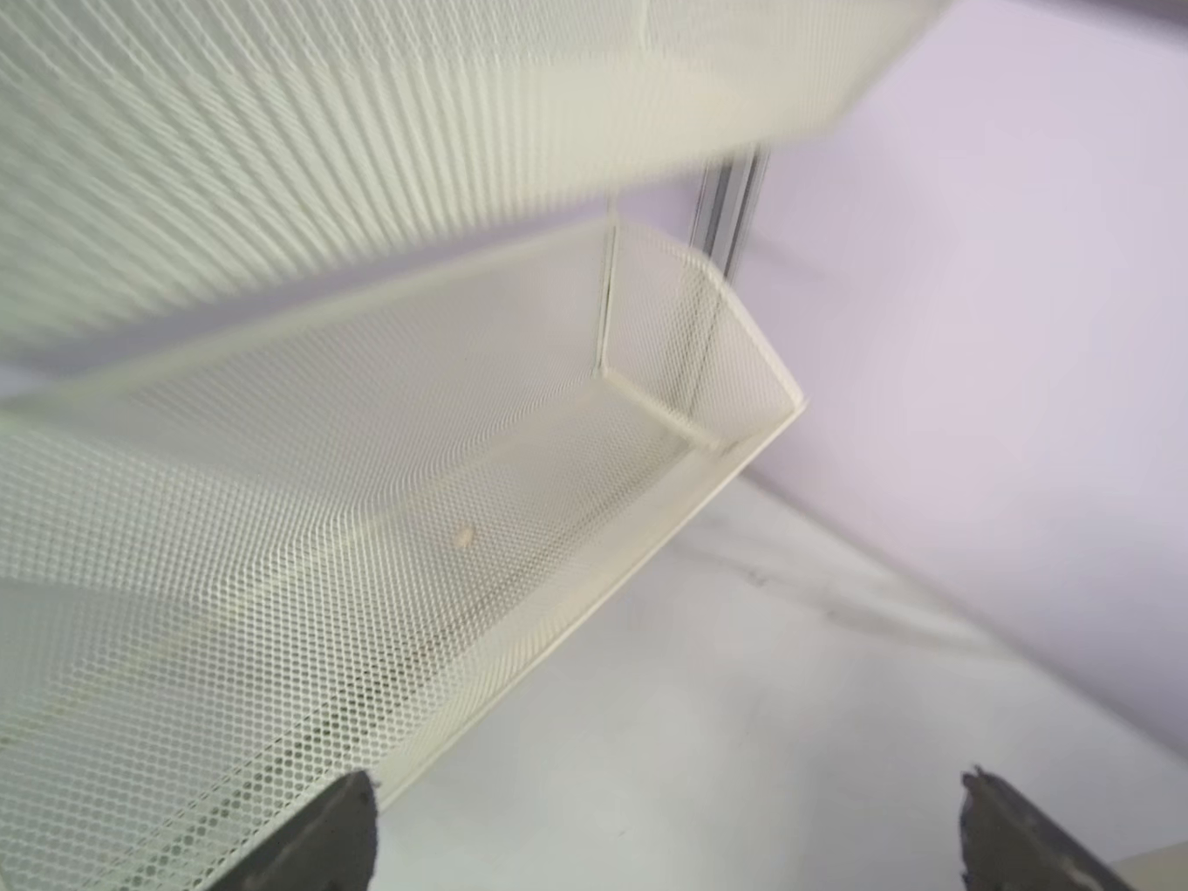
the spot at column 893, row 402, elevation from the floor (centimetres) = 9.5
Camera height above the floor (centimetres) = 34.8
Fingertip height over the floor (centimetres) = 24.7
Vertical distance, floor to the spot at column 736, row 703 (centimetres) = 0.0
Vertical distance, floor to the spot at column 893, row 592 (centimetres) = 0.0
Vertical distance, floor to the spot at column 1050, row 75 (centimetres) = 30.9
